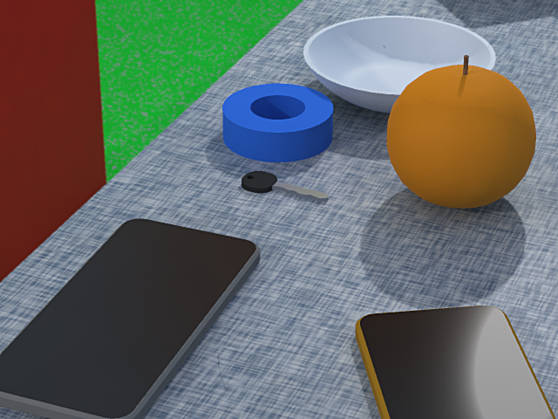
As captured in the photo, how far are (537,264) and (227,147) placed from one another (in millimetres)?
203

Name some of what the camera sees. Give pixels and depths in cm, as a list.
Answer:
- bowl [389,56]: 96.9 cm

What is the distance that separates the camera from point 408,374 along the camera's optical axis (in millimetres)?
674

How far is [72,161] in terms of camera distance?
8.076 feet

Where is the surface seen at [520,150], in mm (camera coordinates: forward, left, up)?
(784, -124, 30)

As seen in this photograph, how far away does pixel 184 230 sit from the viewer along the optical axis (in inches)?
30.76

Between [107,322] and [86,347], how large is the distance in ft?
0.071

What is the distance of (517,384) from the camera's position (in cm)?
66.8

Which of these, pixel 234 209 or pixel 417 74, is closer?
pixel 234 209

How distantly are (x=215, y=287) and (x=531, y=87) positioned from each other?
30.6cm

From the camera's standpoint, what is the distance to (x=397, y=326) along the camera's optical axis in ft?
2.316

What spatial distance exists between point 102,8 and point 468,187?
2.573 metres

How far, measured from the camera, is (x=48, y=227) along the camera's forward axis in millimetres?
2429

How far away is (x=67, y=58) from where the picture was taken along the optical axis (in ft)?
7.803

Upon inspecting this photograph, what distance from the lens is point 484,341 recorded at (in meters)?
0.696

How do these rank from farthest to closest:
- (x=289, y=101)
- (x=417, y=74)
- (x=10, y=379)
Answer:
(x=417, y=74)
(x=289, y=101)
(x=10, y=379)

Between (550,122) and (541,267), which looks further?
(550,122)

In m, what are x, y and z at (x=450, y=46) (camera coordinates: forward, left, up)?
(0.961, -0.108, 0.103)
